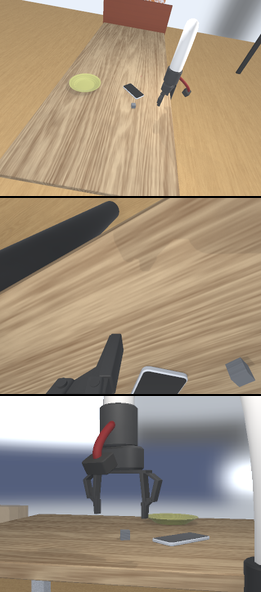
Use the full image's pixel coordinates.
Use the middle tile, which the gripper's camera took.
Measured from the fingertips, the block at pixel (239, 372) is 151 mm away.
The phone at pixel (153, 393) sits 199 mm from the gripper's fingertips.
